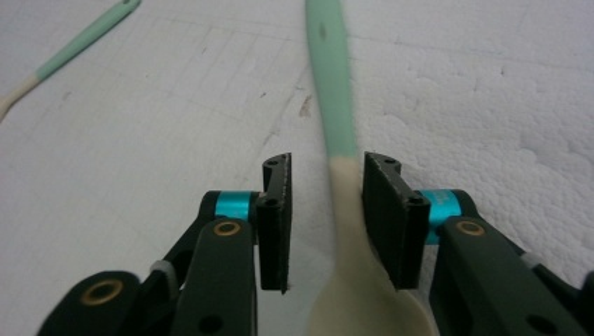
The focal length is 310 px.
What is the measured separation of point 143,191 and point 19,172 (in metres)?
0.13

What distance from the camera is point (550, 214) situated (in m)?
0.09

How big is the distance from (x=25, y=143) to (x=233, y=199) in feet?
0.77

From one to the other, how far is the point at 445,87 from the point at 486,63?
16 millimetres

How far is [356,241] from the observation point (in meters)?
0.09

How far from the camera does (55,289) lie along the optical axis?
0.16m

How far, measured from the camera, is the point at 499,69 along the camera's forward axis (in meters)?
0.11

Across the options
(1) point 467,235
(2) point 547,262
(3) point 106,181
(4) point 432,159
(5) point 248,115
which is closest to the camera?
(1) point 467,235

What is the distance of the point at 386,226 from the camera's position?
7.9 centimetres

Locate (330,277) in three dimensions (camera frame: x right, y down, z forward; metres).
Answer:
(0.011, 0.036, 0.100)

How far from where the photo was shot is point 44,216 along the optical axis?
0.18 m

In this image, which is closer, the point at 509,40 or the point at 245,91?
the point at 509,40

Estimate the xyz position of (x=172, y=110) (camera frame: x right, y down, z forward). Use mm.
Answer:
(-69, -31, 169)

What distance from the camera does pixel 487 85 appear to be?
0.11 metres

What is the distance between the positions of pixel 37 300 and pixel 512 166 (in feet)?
0.74

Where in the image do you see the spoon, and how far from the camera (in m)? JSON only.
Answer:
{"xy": [341, 210], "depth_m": 0.104}

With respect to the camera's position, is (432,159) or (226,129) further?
(226,129)

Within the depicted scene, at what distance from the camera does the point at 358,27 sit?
0.14 meters
